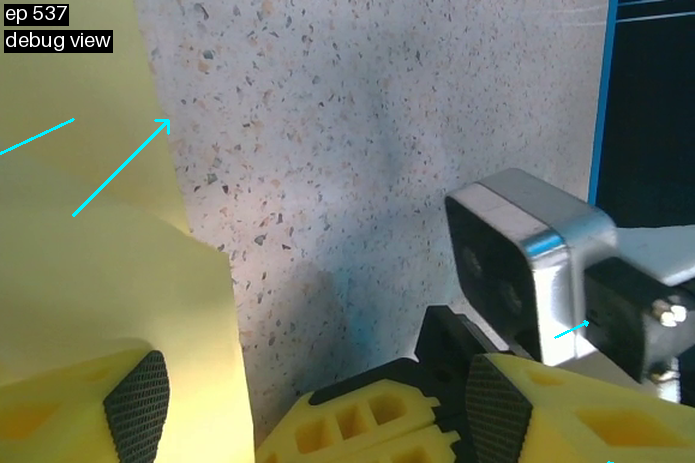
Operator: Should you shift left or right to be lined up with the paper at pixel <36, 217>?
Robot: Left.
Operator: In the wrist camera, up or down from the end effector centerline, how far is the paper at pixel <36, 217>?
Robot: Up by 0.031 metres.
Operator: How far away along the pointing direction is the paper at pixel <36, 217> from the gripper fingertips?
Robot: 0.007 metres.
